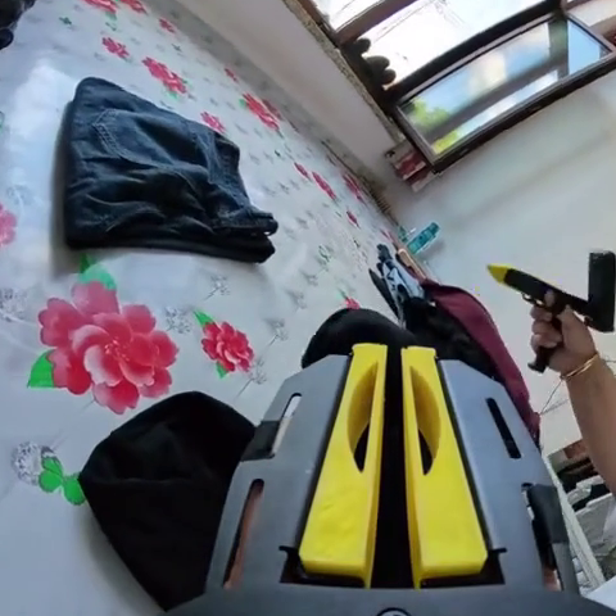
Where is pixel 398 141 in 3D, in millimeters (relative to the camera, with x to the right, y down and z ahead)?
(546, -1108, 2219)

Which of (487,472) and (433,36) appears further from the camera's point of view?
(433,36)

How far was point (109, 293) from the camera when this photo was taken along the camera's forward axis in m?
0.378

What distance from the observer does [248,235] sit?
24.01 inches

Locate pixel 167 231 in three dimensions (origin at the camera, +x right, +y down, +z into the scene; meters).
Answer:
(-0.195, -0.105, 0.488)

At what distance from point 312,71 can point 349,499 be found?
1.995 metres

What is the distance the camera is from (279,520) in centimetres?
6.6

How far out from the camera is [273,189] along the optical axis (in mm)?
959

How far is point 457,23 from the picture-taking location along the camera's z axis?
1.727m

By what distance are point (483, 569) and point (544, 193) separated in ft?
7.993

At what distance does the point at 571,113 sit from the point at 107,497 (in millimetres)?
2847

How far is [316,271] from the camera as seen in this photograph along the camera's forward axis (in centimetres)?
85.5

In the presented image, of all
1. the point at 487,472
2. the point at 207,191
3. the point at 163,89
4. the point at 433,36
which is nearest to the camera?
the point at 487,472

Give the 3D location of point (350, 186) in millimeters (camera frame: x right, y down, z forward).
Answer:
(212, -658, 1912)

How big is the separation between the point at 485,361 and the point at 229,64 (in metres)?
1.547

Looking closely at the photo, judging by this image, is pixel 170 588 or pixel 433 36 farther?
pixel 433 36

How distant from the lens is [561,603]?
35mm

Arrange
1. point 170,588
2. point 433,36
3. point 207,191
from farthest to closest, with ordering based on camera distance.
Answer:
point 433,36, point 207,191, point 170,588

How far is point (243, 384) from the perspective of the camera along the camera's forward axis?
0.453 meters

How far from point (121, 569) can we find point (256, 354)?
326 millimetres

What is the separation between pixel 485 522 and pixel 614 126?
2.776 metres

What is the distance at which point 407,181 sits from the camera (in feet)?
7.635

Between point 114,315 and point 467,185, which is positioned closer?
point 114,315
